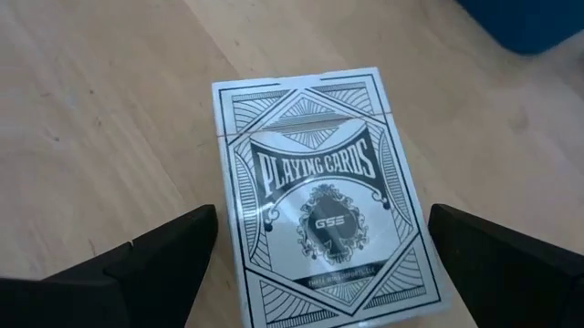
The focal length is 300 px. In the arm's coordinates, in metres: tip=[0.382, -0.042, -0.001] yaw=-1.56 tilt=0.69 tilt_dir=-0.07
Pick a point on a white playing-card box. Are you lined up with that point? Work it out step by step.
White playing-card box: at (318, 190)
Spot straight below the gripper: (322, 214)
Gap right in the image ≈ -0.003 m
Gap up in the image ≈ 0.005 m
Image right, in the arm's axes = (cos(yaw), sin(yaw)) = (cos(-1.56), sin(-1.56)) = (0.011, -1.000)
Image up, in the arm's axes = (-sin(yaw), cos(yaw)) = (1.000, 0.011)
Move = gap right × image right + gap up × image up = -0.003 × (0.011, -1.000) + 0.005 × (1.000, 0.011) = (0.005, 0.003) m
Target = tip + move = (0.382, -0.042) + (0.005, 0.003) = (0.387, -0.039) m
Distance to move = √(0.005² + 0.003²) = 0.006 m
Lined up (within 0.02 m)? 0.006 < 0.02, so yes
